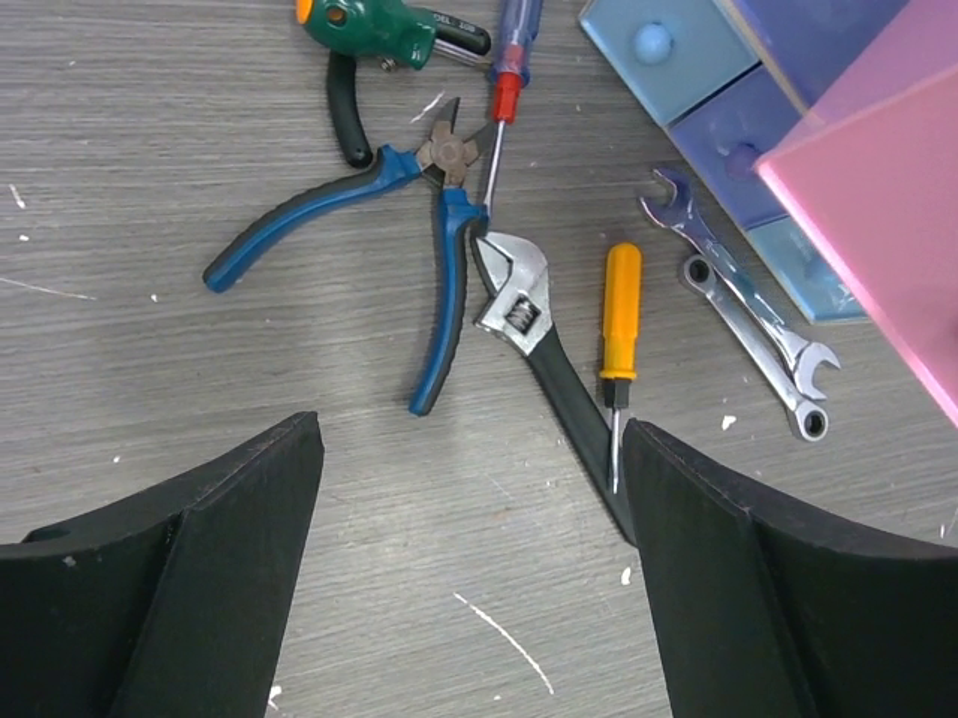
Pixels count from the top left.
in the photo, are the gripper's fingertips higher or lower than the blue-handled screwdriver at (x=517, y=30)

In the photo, the gripper's fingertips appear lower than the blue-handled screwdriver at (x=517, y=30).

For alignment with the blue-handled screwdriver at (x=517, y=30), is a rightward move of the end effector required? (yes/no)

yes

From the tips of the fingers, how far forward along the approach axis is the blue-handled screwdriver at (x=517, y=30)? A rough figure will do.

Roughly 9 inches ahead of the tips.

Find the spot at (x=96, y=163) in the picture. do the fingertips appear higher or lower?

In the picture, the fingertips appear lower than the spot at (x=96, y=163).

